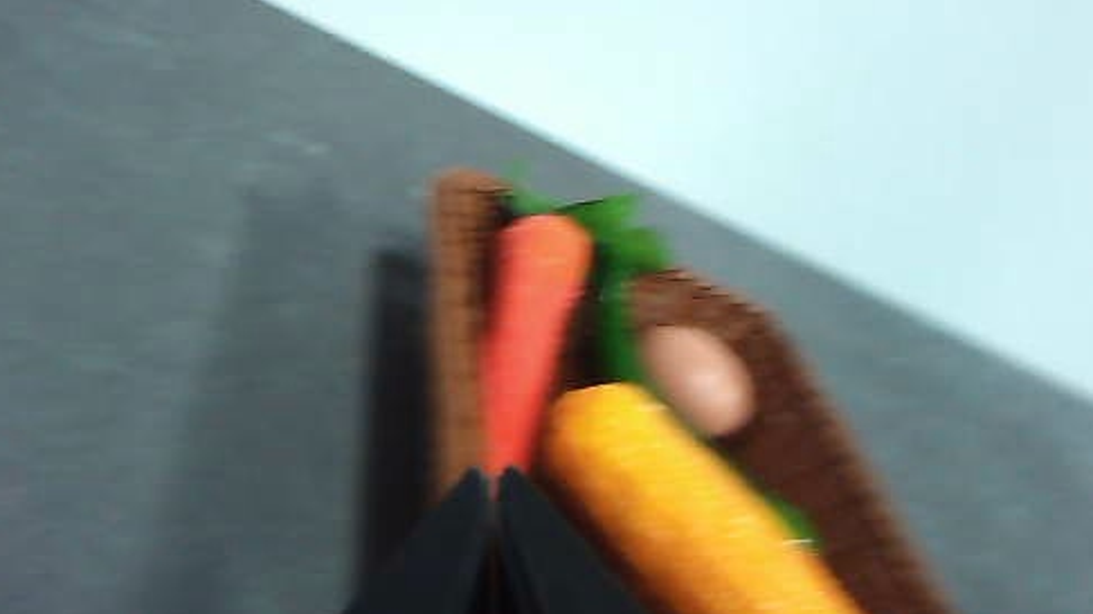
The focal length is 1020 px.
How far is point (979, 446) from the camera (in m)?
0.691
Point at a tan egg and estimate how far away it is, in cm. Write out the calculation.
Pixel: (698, 378)
Opposite edges: (649, 328), (745, 423)
Size in the image = √((745 − 649)² + (423 − 328)²) = 135 px
Real size ≈ 6.0 cm
Depth = focal length × real size / size in the image = 1020 × 6.0 / 135 = 45.3 cm
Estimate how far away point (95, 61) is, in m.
0.508
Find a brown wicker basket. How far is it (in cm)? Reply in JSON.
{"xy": [880, 599], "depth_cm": 36.9}
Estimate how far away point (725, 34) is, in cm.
75.1
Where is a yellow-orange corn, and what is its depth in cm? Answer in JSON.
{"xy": [716, 547], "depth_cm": 33.4}
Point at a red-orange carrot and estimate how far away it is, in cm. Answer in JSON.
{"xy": [527, 327], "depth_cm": 39.0}
